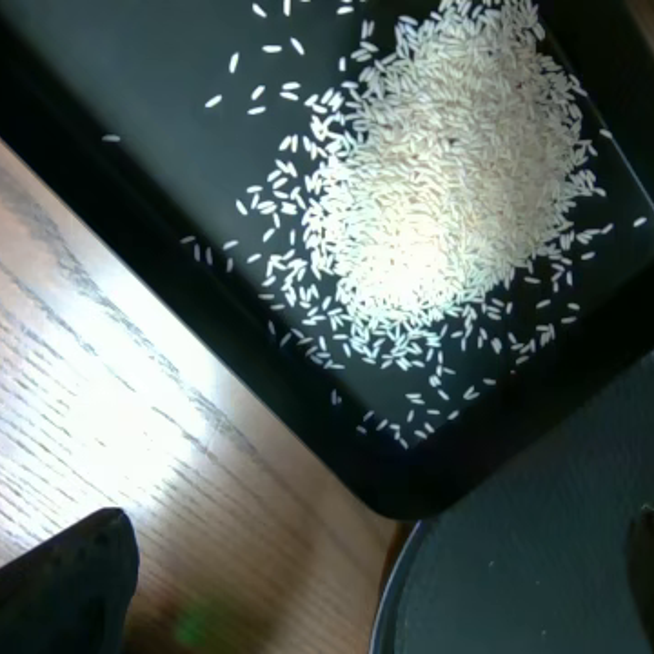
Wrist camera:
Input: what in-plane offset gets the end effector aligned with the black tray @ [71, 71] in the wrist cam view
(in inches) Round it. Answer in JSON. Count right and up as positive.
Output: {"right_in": -5, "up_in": 2}
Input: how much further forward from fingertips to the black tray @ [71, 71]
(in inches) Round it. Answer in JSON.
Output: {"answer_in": 6}
